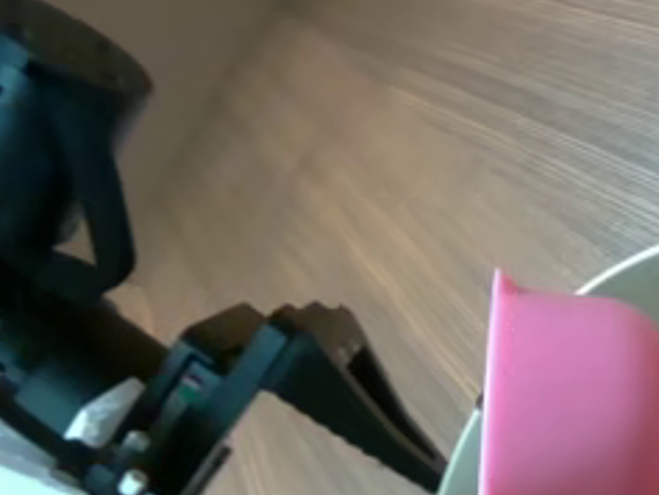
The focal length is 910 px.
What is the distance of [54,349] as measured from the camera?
293 mm

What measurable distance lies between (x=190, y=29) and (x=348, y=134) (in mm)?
298

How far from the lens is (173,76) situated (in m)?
0.907

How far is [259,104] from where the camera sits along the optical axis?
83.0 centimetres

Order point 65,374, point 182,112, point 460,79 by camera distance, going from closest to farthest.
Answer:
point 65,374 < point 460,79 < point 182,112

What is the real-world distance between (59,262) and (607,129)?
26.5 cm

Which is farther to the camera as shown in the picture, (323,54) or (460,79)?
(323,54)

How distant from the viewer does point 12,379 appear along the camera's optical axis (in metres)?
0.290

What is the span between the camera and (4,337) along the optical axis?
0.292m

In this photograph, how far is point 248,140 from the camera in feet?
2.663

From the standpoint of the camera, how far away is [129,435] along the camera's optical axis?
10.85 inches

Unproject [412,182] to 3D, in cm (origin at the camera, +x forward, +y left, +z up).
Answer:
(56.1, -5.3, 4.0)

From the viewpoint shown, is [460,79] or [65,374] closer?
[65,374]

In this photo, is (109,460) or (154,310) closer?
(109,460)

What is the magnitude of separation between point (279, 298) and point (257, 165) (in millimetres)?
171

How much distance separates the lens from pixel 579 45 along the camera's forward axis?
483 millimetres

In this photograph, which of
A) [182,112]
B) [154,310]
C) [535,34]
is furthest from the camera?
[182,112]

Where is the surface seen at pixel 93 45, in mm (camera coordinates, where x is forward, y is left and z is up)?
(296, 68, 59)

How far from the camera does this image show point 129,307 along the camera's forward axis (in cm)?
86.5

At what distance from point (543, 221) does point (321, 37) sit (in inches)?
15.46

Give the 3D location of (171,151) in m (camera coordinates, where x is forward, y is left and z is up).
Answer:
(0.940, 0.148, 0.091)

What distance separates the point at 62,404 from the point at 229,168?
0.543 metres
